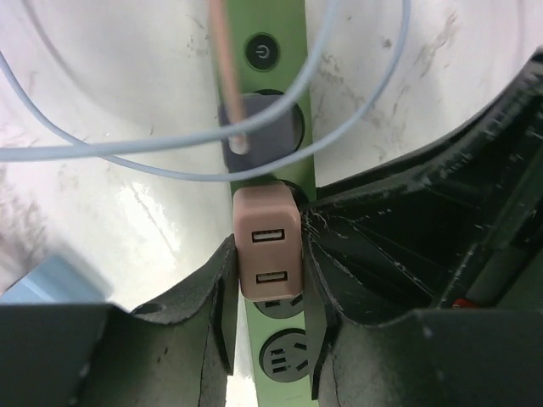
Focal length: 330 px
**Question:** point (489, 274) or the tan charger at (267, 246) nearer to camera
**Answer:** point (489, 274)

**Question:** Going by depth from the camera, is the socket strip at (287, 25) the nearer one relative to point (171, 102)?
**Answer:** yes

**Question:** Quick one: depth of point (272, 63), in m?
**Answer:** 0.153

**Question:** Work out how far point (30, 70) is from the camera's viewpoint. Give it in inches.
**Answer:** 6.7

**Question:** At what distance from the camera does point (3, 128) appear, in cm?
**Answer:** 17.5

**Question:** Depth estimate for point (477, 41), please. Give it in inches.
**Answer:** 8.1

